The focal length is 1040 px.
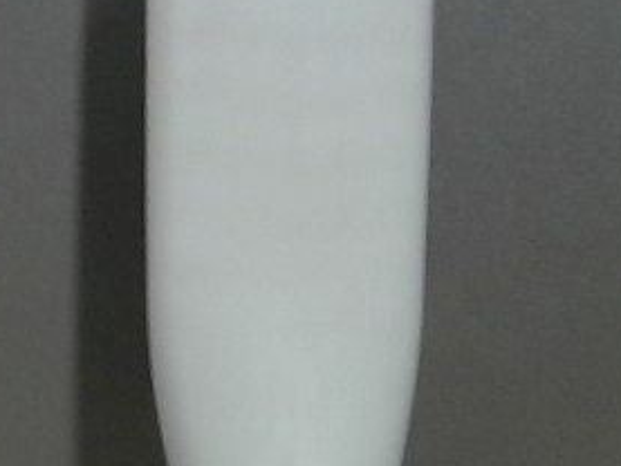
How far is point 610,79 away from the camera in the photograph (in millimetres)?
220

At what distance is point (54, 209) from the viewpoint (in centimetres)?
21.3

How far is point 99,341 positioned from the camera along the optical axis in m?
0.216

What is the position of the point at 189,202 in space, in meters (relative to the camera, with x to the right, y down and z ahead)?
(-0.015, -0.004, 0.123)

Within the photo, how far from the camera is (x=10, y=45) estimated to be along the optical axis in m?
0.209

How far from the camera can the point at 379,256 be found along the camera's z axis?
0.127 meters

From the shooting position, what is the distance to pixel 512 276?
0.728 feet

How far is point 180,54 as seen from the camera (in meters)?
0.123

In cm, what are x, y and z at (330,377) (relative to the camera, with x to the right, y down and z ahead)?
(0.2, 1.7, 12.5)

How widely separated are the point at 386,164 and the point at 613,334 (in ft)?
0.378

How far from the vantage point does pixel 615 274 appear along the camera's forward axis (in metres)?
0.223

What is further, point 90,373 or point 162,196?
point 90,373

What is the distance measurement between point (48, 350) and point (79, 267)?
0.019 m

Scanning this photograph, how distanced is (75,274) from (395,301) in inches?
4.11

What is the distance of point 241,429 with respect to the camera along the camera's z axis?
124 millimetres

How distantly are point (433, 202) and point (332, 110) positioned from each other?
0.099m

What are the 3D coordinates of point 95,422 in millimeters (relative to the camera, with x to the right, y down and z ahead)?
(-46, 40, 217)

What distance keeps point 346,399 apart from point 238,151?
0.107 ft

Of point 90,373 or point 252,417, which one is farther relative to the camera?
point 90,373
